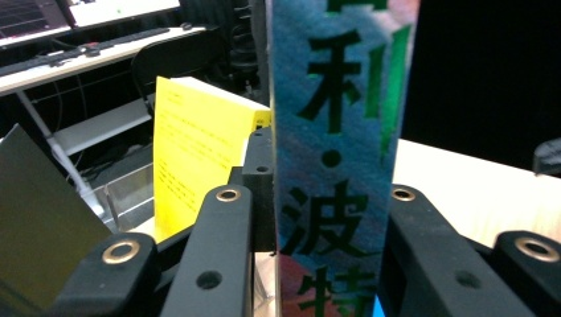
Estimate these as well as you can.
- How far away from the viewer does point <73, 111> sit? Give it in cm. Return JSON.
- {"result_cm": 163.3}
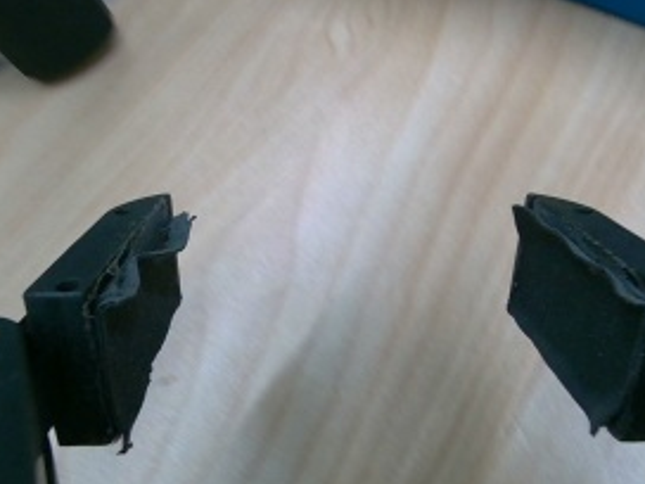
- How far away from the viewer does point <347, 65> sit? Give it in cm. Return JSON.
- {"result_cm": 17.4}
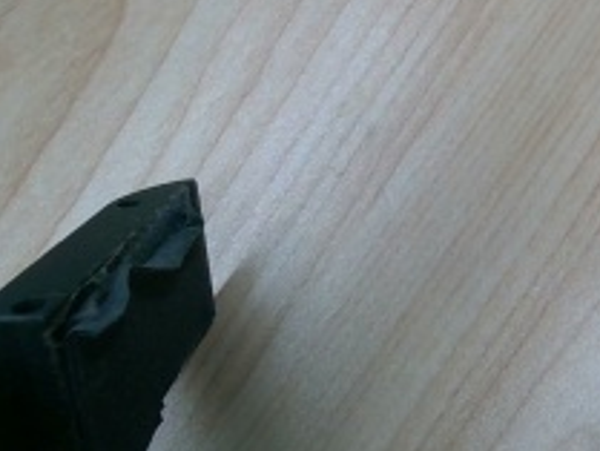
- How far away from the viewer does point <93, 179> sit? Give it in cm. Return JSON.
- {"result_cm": 11.8}
